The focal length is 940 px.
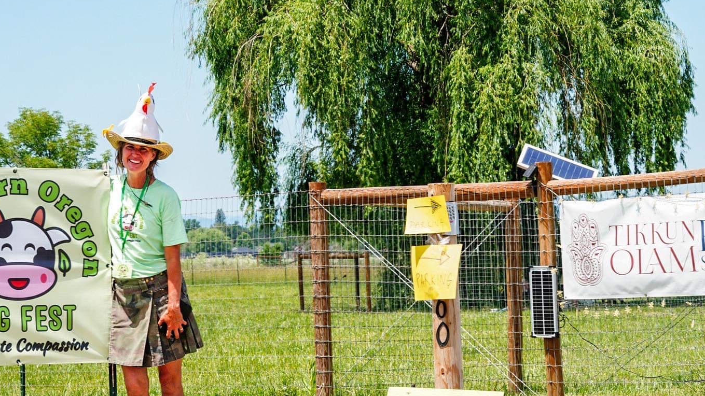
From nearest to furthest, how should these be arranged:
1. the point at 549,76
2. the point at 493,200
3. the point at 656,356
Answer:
the point at 493,200, the point at 656,356, the point at 549,76

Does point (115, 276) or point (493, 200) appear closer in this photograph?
point (115, 276)

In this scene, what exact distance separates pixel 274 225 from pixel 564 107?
33.9 ft

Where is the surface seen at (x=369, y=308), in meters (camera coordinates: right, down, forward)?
(0.14, 0.94, 8.03)

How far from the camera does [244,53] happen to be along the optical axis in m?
18.4

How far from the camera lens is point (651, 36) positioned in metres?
17.8

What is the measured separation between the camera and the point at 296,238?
786cm

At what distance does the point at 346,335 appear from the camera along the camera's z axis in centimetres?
993

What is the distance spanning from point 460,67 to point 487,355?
8977 millimetres

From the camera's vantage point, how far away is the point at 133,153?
17.8ft

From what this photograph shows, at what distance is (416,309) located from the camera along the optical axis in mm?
11277

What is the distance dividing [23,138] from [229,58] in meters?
31.3

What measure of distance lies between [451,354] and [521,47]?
11589 mm

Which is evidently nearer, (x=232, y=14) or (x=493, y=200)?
(x=493, y=200)

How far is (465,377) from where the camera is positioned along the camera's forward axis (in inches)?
335

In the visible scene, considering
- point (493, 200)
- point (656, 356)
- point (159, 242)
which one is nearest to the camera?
point (159, 242)

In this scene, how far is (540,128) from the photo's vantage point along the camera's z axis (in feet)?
53.5

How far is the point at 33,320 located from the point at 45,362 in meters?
0.27

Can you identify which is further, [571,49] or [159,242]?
[571,49]

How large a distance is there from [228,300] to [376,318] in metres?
1.38

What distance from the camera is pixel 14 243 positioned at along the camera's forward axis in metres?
5.55

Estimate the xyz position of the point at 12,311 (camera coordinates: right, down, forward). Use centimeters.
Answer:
(-197, 66, 554)

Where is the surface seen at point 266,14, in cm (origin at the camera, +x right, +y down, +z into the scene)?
(-173, -370, 1897)
